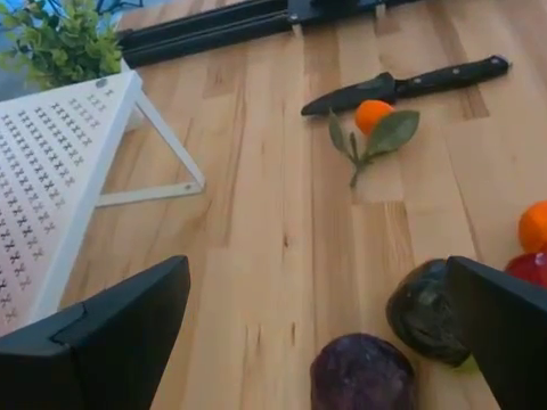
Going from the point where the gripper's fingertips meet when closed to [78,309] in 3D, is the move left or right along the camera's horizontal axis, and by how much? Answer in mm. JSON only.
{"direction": "left", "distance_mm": 53}

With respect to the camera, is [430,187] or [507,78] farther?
[507,78]

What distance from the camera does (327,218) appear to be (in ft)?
1.02

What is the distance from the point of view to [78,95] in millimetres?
278

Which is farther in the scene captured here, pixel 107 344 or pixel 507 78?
pixel 507 78

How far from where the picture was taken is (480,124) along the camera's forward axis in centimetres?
31.7

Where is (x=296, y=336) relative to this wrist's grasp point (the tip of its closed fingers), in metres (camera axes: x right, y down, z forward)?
(0.002, 0.074, 0.154)

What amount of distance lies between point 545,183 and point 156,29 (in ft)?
1.78

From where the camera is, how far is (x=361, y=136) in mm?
349

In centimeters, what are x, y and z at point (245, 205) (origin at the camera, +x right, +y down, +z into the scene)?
(-2.5, 0.1, 34.5)

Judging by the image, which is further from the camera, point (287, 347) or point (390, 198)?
point (390, 198)

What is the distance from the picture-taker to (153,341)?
0.08 metres

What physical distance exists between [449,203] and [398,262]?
6.5cm

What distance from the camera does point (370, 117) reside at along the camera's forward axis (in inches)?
12.49

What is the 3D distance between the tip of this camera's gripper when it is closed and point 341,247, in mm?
187

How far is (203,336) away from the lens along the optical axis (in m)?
0.28

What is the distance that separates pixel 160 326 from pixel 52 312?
0.425 feet

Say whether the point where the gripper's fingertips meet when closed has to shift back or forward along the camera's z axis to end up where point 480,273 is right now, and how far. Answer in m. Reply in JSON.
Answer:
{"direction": "back", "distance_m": 0.020}

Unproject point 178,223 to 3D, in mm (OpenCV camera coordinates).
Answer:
(-91, 18, 358)

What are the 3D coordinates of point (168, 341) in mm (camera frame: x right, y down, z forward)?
(-26, 33, 91)

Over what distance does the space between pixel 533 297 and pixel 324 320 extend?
0.20m

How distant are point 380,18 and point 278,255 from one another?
33.0 cm

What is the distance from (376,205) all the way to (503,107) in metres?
0.15

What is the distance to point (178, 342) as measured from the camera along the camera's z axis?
28.8 cm

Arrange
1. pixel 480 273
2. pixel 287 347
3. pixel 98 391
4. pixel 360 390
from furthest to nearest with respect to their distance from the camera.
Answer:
pixel 287 347 → pixel 360 390 → pixel 480 273 → pixel 98 391

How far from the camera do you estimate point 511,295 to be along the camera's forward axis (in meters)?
0.08

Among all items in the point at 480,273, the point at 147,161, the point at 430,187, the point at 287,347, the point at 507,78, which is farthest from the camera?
the point at 147,161
